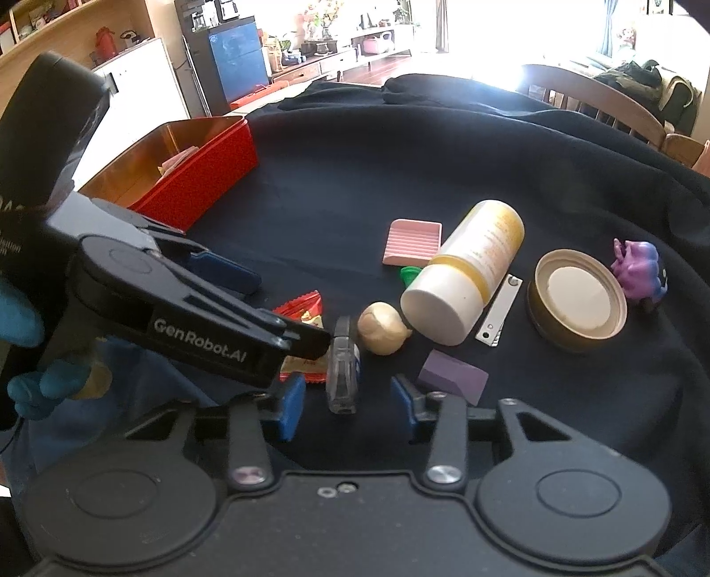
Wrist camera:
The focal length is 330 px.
(1) Is pixel column 290, row 219 more than 400 mm from where the picture was taken?
Solution: No
(2) Is pixel column 89, row 363 more than 200 mm from where the picture was taken?
Solution: No
(3) Is pixel column 389, row 261 more than 100 mm from where the picture was taken?
Solution: Yes
(4) Is pixel column 347, row 340 more than 200 mm from where the picture was taken?
Solution: No
